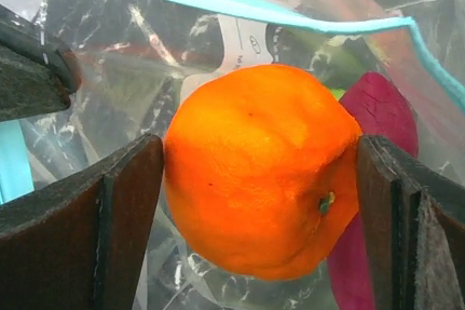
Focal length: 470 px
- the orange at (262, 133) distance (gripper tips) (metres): 0.02
